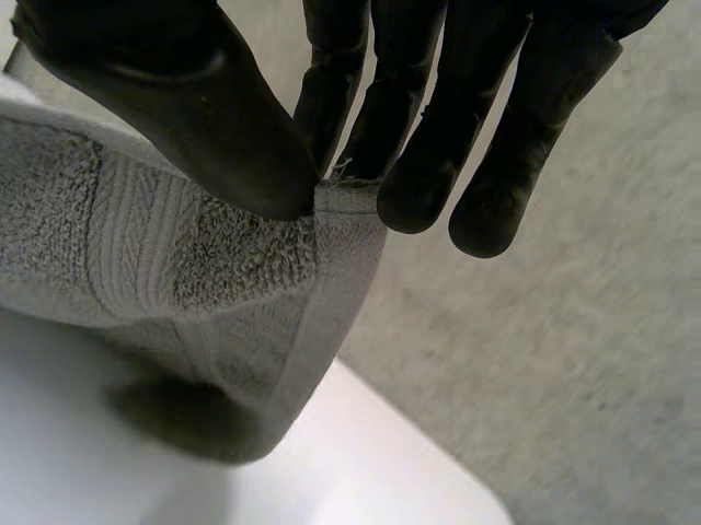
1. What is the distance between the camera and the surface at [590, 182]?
23.5 in
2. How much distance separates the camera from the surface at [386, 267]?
27.0 in
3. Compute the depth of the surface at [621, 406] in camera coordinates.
23.8 in
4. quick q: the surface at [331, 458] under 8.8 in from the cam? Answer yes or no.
no
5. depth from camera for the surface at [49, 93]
33.0 in
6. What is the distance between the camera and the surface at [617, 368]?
23.8 in
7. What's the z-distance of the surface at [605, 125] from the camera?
23.1 in
